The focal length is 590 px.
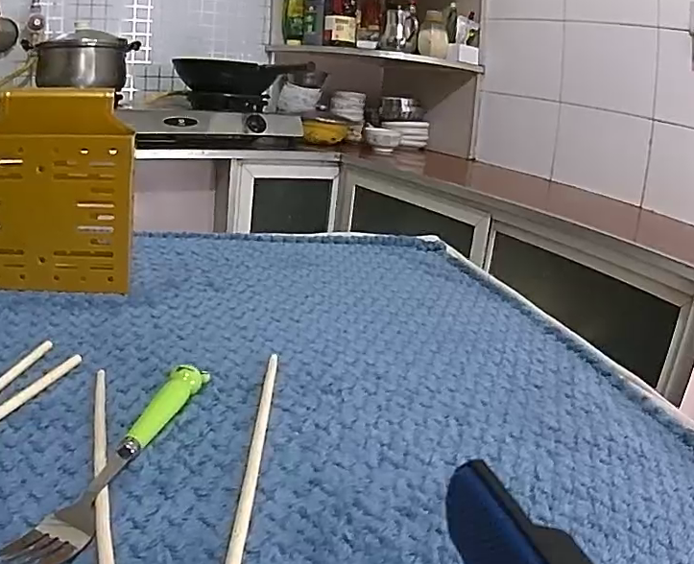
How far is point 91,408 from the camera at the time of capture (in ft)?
0.975

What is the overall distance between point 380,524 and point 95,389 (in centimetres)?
18.0

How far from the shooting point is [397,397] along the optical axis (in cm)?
37.0

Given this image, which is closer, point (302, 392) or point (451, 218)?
point (302, 392)

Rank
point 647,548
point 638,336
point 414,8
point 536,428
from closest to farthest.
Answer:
point 647,548 < point 536,428 < point 638,336 < point 414,8

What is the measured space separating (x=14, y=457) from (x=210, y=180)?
130.1cm

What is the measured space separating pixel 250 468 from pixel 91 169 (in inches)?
10.94

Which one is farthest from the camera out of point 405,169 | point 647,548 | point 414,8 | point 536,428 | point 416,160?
point 414,8

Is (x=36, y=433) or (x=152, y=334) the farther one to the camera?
(x=152, y=334)

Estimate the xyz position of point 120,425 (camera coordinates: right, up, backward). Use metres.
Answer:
(-0.117, -0.077, -0.288)

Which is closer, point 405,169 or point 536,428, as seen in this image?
point 536,428

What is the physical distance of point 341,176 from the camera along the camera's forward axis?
5.277 feet

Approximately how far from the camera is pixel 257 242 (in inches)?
26.05

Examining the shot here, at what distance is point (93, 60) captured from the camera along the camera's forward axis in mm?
1316

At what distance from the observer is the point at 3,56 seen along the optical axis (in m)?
1.470

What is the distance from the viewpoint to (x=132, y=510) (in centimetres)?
22.9

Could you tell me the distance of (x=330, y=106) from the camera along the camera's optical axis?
6.806 ft

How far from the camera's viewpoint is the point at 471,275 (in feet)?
2.146

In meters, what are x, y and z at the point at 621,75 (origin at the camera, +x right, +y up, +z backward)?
(0.803, 0.562, -1.468)

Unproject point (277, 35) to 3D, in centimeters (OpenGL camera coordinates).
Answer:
(-21.6, 89.1, -200.7)

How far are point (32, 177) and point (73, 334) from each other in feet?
0.444

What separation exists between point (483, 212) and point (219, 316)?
87.8 cm

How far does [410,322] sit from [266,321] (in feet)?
0.405
